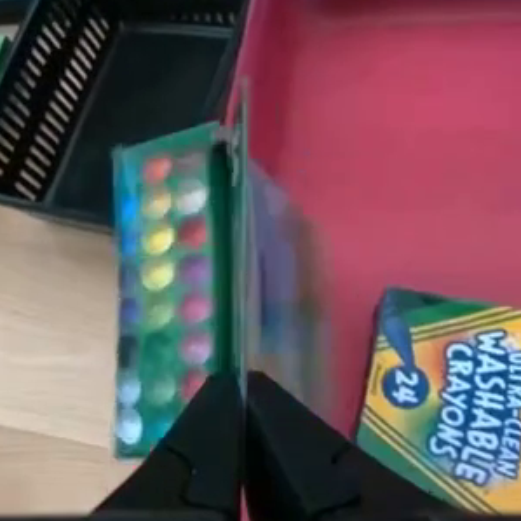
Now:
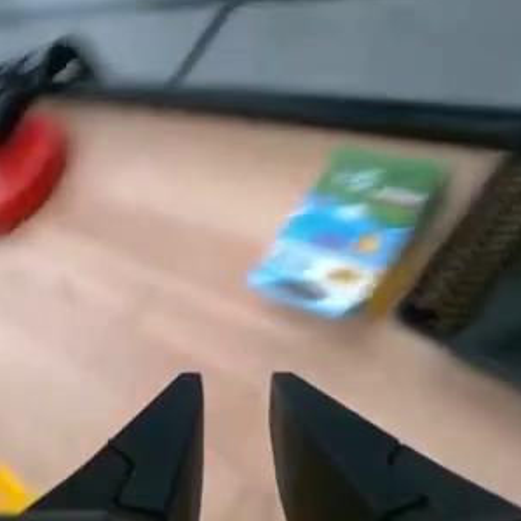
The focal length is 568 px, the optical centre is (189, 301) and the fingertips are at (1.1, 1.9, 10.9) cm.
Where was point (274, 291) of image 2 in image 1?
out of view
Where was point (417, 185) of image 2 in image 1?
out of view
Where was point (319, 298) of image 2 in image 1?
out of view
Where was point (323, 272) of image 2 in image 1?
out of view
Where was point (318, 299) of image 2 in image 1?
out of view
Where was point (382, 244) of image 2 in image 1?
out of view
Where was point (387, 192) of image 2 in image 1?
out of view
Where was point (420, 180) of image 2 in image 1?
out of view
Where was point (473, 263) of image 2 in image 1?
[38, 123]
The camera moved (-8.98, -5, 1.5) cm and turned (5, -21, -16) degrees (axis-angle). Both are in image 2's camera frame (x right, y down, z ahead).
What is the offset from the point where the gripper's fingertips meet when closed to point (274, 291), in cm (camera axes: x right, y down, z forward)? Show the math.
Same point in image 1: out of view, so can't triangulate
Depth by eye ≈ 33.3 cm
Right of the camera = (x - centre x) · depth / focal length = (274 - 189) · 33.3 / 568 = 5.0 cm
Down from the camera = (y - centre y) · depth / focal length = (291 - 301) · 33.3 / 568 = -0.6 cm
From the fingertips = (right, down, depth) - fingertips = (5.0, -0.6, 33.3) - (1.1, 1.9, 10.9) = (3.9, -2.5, 22.4) cm
Would the fingertips close on that exact spot? no
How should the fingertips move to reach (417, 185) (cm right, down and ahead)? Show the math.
Same point in image 1: out of view, so can't triangulate
Depth by eye ≈ 32.4 cm
Right of the camera = (x - centre x) · depth / focal length = (417 - 189) · 32.4 / 568 = 13.0 cm
Down from the camera = (y - centre y) · depth / focal length = (185 - 301) · 32.4 / 568 = -6.6 cm
From the fingertips = (right, down, depth) - fingertips = (13.0, -6.6, 32.4) - (1.1, 1.9, 10.9) = (11.9, -8.5, 21.5) cm
Would the fingertips close on that exact spot? no
